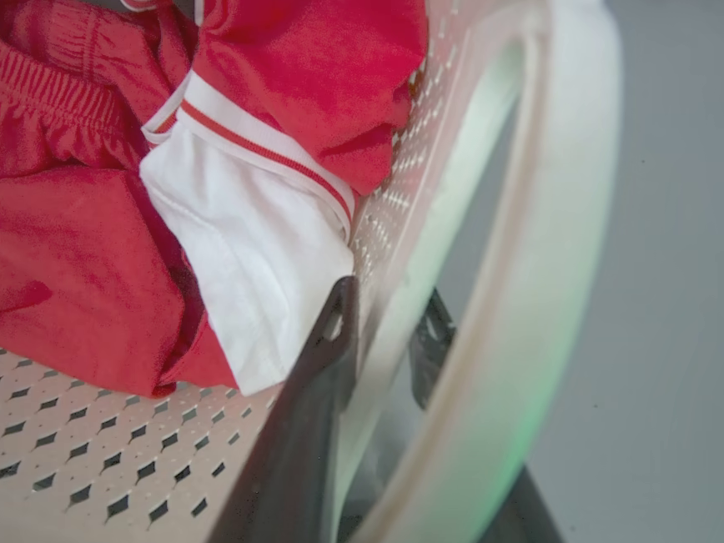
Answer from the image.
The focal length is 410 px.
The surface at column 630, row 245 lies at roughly 43.1 cm from the camera.
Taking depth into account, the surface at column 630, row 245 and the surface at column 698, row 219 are 8.7 cm apart.
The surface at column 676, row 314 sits 43.3 cm from the camera.
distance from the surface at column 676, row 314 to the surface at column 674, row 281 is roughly 3.7 cm
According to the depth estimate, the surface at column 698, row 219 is 43.2 cm from the camera.
